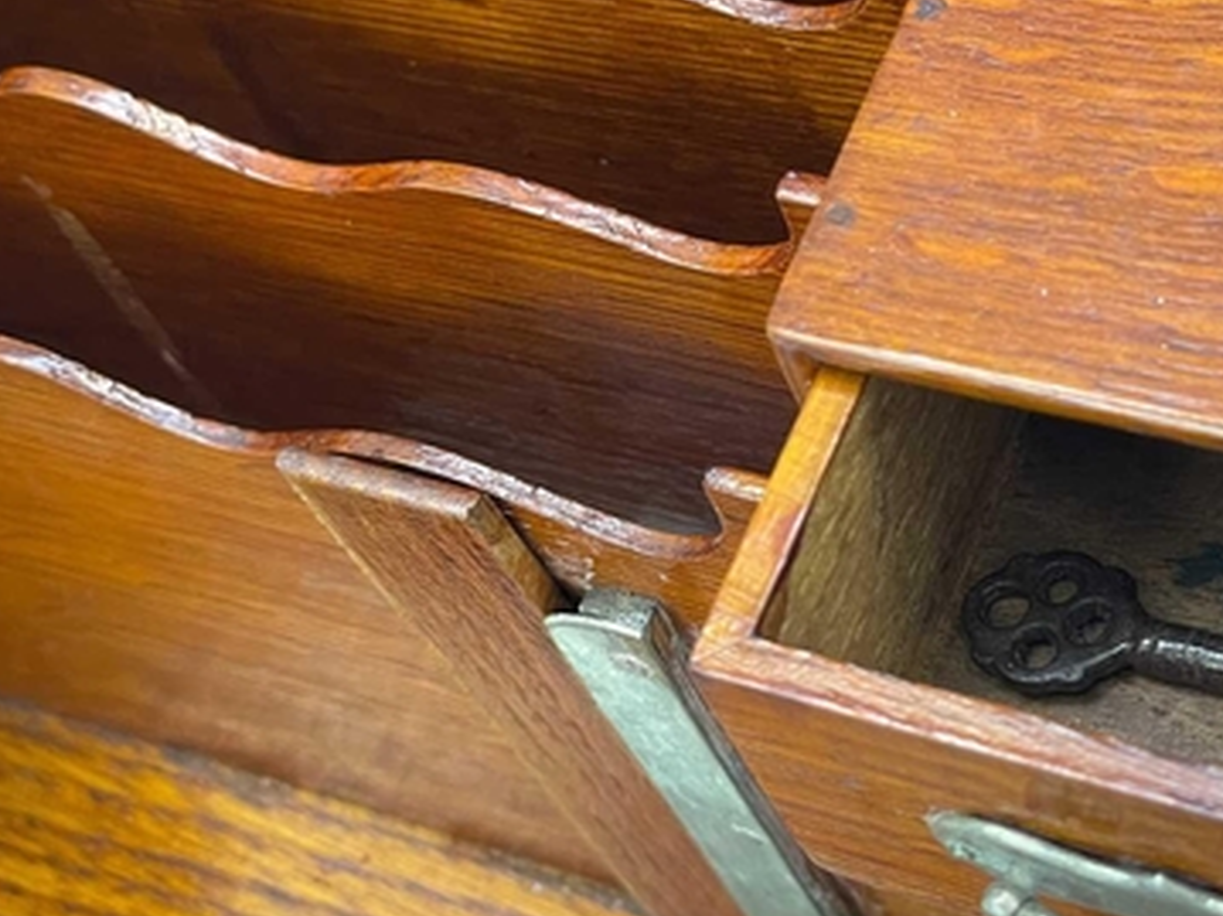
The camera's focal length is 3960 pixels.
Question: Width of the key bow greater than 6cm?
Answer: no

